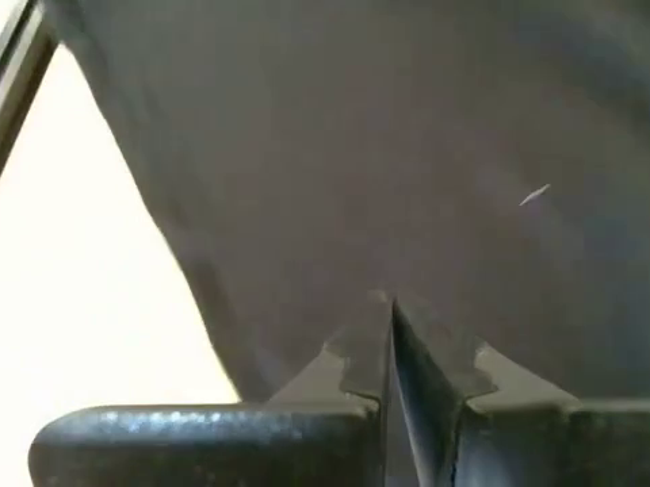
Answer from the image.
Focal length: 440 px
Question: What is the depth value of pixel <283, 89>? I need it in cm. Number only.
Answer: 17.8

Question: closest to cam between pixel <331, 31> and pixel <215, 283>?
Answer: pixel <215, 283>

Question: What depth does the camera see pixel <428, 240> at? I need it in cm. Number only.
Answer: 14.9

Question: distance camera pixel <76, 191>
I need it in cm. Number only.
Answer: 18.2

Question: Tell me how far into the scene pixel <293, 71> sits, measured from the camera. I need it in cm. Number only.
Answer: 18.0

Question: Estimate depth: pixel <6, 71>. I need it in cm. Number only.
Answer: 20.7

